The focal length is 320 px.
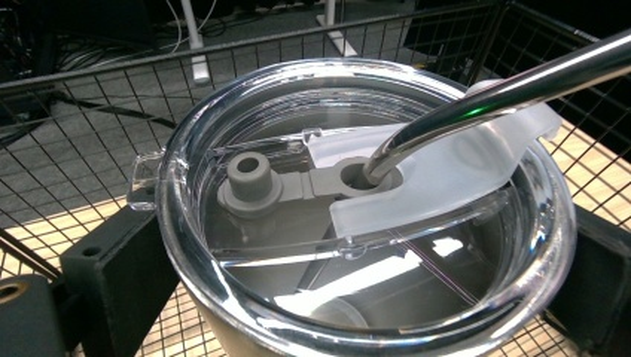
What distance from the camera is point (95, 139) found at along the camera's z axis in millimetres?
1238

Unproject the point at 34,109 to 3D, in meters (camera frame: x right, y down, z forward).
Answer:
(-1.129, -0.278, 1.293)

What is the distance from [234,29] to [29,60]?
981mm

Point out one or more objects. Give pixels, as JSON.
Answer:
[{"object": "bent metal straw", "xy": [491, 92]}, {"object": "tumbler", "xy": [357, 246]}]

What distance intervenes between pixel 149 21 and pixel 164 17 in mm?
386

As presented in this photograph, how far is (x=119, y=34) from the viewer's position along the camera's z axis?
149.5 cm

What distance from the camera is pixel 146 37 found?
145.8 centimetres

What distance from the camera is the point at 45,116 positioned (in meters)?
1.327

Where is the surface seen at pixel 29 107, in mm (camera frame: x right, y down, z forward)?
(-1143, -282, 1283)

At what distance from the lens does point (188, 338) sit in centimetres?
21.4

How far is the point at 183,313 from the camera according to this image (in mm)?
225

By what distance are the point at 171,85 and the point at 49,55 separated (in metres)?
0.581

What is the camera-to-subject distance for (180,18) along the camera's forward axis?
175.0cm

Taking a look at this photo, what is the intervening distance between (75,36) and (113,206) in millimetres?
1801

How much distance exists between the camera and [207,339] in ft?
0.703
